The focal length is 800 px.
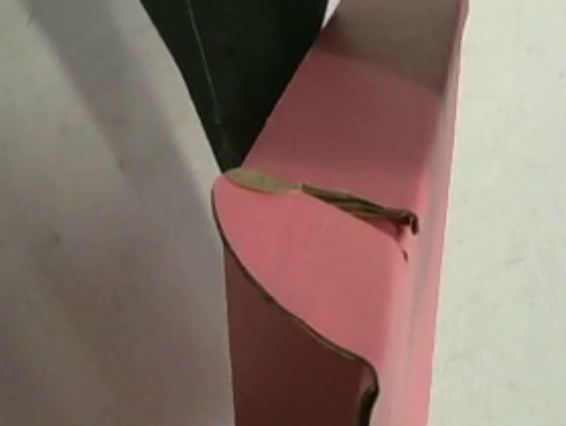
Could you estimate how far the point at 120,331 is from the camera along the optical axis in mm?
198

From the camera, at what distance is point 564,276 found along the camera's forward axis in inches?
16.04

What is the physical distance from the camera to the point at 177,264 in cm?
21.3

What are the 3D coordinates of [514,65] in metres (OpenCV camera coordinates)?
(0.110, -0.070, 0.371)

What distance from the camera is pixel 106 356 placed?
0.641 feet

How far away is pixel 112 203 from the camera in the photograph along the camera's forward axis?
0.645 ft

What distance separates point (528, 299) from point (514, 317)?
0.017 meters

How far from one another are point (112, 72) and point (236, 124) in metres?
0.064

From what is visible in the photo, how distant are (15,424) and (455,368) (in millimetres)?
189

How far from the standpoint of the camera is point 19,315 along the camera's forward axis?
0.178 m

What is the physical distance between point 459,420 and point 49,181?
0.669ft

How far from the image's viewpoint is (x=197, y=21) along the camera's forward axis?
0.127 m

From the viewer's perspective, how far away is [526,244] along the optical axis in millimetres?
373

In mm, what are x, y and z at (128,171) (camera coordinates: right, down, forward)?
(-38, -11, 200)

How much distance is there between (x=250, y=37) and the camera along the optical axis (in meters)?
0.139

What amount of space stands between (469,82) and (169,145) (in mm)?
172

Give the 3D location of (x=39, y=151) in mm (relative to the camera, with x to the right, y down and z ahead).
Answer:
(-55, -14, 181)

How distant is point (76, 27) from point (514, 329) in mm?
249
